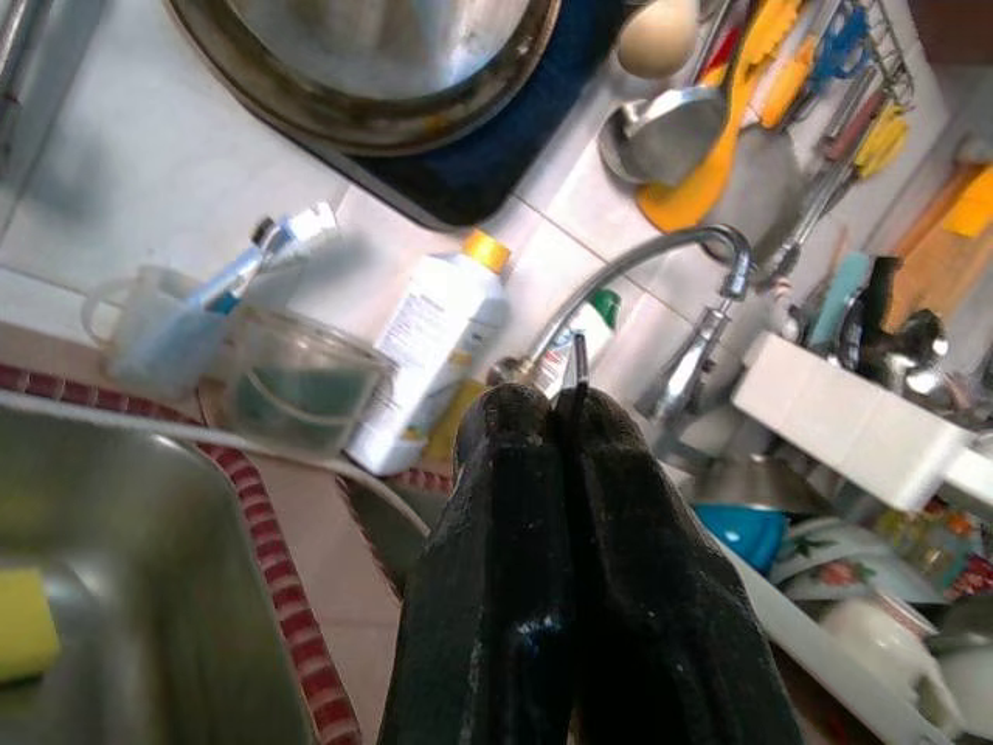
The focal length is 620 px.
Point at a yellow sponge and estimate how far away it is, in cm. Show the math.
Position in the image: (28, 640)
Endpoints: (29, 570), (29, 675)
Apparent size = 675 - 570 = 105 px
True size ≈ 6.8 cm
Distance from the camera = focal length × true size / apparent size = 620 × 6.8 / 105 = 40.2 cm
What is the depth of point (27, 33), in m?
0.355
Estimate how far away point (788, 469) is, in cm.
80.3
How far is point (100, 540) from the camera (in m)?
0.439
